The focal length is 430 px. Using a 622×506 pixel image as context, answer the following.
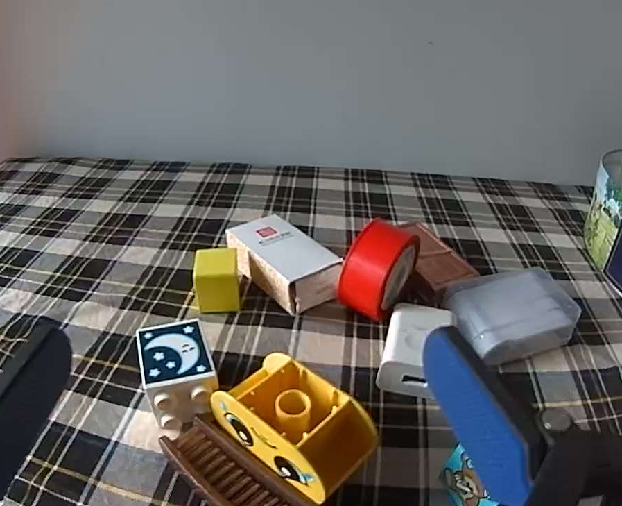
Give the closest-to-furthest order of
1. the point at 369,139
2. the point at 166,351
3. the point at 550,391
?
the point at 166,351, the point at 550,391, the point at 369,139

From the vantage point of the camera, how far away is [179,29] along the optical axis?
0.386 meters

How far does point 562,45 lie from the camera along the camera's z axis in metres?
0.367

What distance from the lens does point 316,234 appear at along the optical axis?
0.330 metres

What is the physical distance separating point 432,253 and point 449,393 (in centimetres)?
19.4

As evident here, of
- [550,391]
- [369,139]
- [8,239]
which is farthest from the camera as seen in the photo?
[369,139]

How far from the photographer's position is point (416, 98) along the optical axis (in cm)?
41.4

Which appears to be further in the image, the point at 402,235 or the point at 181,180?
the point at 181,180

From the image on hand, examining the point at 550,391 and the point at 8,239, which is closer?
the point at 550,391

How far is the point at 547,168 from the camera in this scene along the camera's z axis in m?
0.441

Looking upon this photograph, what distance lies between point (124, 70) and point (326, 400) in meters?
0.418

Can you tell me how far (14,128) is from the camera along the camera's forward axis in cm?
44.7

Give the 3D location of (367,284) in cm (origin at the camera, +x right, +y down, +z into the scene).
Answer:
(3.1, 1.7, 22.6)

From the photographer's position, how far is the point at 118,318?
236mm

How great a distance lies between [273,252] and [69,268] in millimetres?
153

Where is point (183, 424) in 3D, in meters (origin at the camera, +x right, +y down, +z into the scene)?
(-0.055, 0.079, 0.176)

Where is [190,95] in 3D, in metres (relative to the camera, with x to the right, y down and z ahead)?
(-0.128, -0.170, 0.423)

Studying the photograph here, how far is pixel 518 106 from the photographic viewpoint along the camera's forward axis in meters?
0.408

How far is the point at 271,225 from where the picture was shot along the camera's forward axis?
0.286m

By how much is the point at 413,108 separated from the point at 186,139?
0.822 feet

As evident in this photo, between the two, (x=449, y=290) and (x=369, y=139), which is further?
(x=369, y=139)

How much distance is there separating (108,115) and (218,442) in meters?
0.414

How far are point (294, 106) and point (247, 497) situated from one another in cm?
37.4
